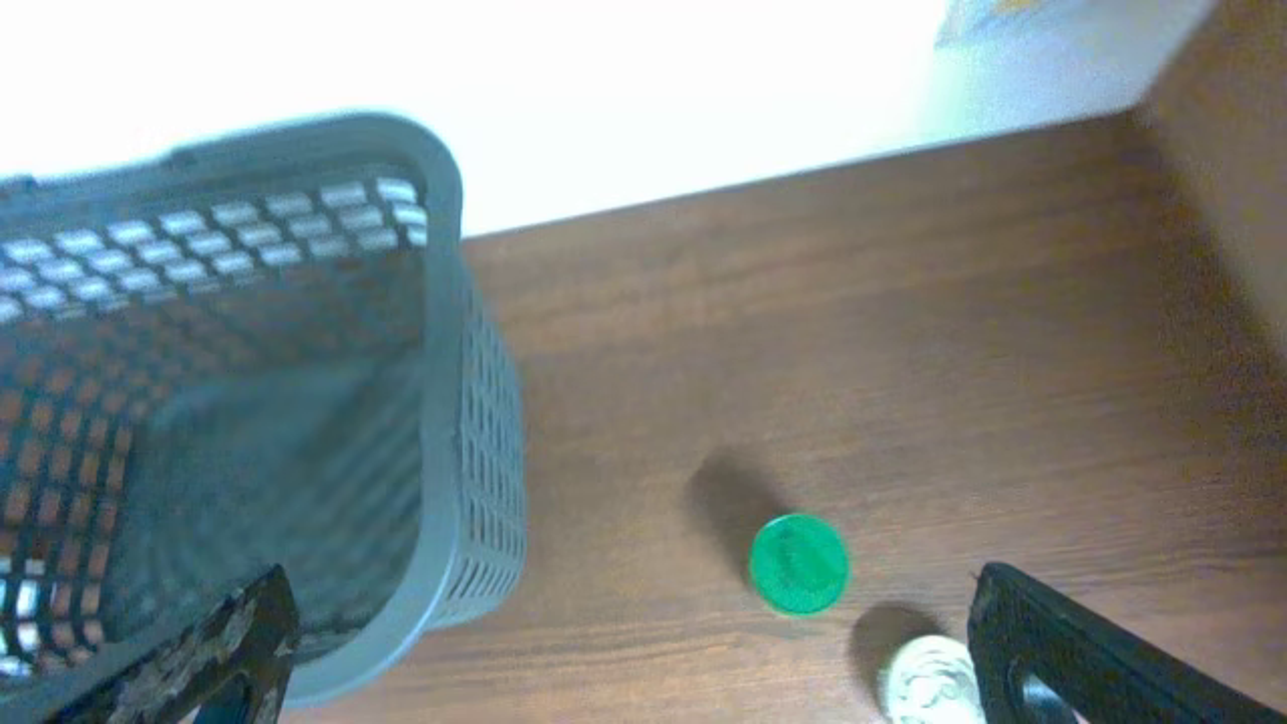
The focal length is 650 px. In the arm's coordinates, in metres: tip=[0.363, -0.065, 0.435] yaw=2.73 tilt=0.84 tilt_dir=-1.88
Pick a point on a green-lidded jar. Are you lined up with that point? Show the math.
Green-lidded jar: pixel (797, 550)
Where the gripper would land if it went straight down: (703, 635)
Offset right in the picture: about 0.065 m
Offset up in the picture: about 0.053 m
Picture right, in the arm's axes = (cos(yaw), sin(yaw)) = (cos(2.73), sin(2.73)) = (-0.916, 0.400)
Picture up, in the arm's axes = (-sin(yaw), cos(yaw)) = (-0.400, -0.916)
Move = offset right * picture right + offset up * picture up = 0.065 * (-0.916, 0.400) + 0.053 * (-0.400, -0.916) = (-0.081, -0.023) m
New position = tip + move = (0.363, -0.065) + (-0.081, -0.023) = (0.282, -0.088) m
Length of the move = sqrt((-0.081)^2 + (-0.023)^2) = 0.084 m
Lined up (within 0.02 m)? 0.084 >= 0.02, so no
